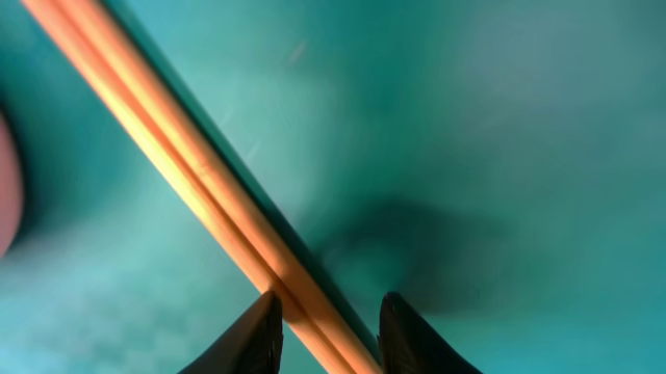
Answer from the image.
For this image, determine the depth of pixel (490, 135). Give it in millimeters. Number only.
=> 75
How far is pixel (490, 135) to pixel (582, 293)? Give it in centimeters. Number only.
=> 5.2
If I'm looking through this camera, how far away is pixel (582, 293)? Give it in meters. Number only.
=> 0.089
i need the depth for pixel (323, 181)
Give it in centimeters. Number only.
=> 8.4
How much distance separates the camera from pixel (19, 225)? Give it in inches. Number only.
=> 4.0
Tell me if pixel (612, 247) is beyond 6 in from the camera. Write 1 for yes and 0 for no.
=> 0
